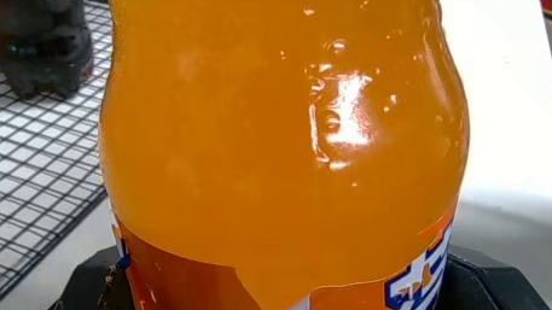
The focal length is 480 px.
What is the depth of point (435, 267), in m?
0.074
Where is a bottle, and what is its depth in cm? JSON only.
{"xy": [283, 129], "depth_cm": 6.1}
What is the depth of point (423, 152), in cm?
6.5
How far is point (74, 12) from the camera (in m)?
0.276
